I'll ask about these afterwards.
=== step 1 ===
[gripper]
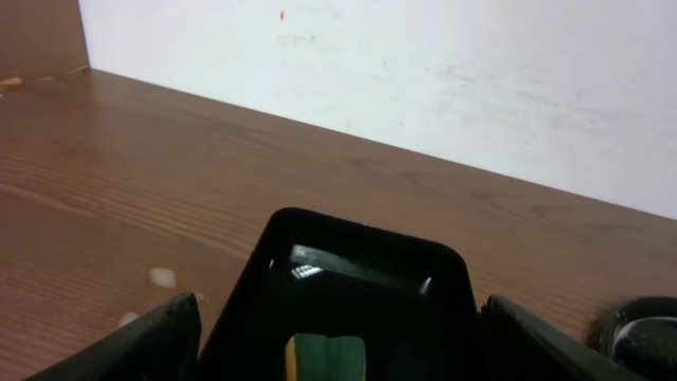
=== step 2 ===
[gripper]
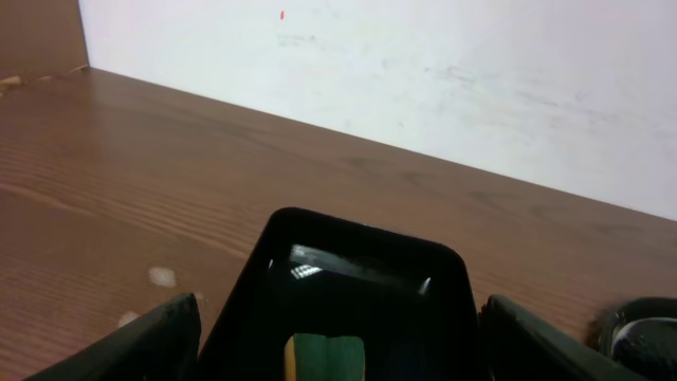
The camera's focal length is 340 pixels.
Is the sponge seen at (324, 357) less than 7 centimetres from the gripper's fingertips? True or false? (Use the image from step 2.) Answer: False.
